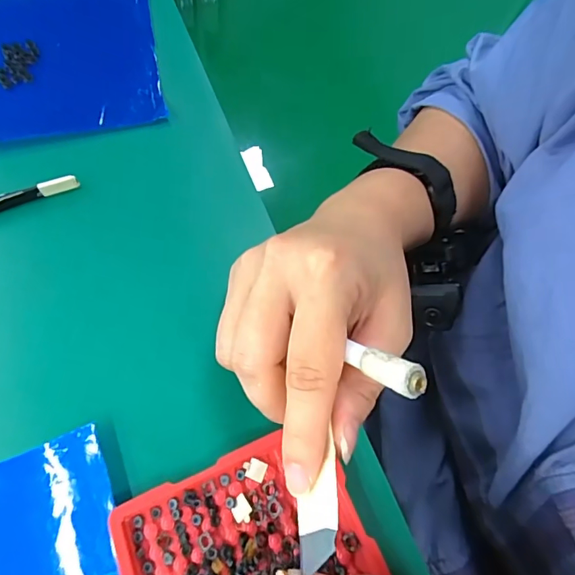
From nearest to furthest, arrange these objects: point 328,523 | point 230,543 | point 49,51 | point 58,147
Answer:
point 328,523, point 230,543, point 58,147, point 49,51

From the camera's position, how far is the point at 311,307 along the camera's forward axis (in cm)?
16.3

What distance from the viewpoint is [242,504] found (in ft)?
0.675

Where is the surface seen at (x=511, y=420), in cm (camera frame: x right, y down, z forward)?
(11.5, 6.7, 25.3)

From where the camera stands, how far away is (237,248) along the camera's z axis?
0.251 metres

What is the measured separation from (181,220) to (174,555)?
6.46 inches

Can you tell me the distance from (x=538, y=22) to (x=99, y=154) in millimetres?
264

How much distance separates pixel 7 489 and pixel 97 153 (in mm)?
185

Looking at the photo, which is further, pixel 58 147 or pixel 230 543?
pixel 58 147

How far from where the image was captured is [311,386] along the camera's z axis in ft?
0.526

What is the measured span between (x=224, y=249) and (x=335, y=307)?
10.6 cm

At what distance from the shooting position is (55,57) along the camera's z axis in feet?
0.933

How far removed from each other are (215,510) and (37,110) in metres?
0.261

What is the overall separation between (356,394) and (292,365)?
28mm

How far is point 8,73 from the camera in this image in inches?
10.84

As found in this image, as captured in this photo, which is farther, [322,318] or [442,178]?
[442,178]

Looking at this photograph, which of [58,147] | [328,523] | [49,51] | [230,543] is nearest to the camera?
[328,523]

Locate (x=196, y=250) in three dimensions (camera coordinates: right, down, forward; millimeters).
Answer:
(-53, -22, 251)

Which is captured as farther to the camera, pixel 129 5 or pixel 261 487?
pixel 129 5

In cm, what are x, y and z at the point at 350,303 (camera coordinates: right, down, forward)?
(2.3, 0.5, 16.8)

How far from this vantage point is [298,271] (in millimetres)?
169

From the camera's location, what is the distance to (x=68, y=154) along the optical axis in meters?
0.255

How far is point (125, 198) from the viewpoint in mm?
256
